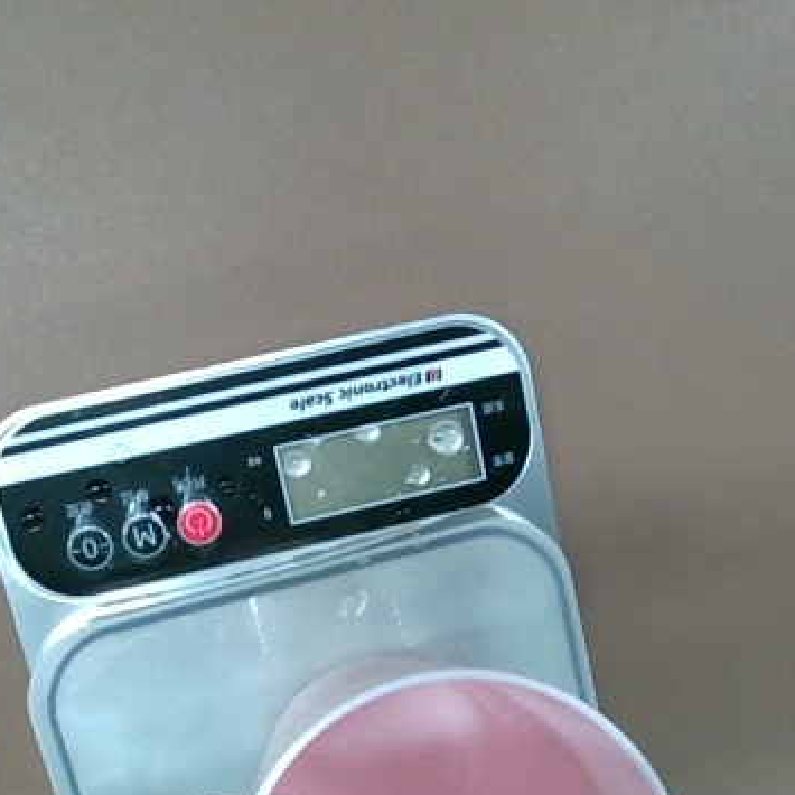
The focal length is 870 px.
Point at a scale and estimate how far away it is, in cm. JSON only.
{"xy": [216, 538], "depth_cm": 22.5}
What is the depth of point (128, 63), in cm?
22.6
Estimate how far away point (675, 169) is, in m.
0.245
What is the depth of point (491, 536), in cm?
22.2
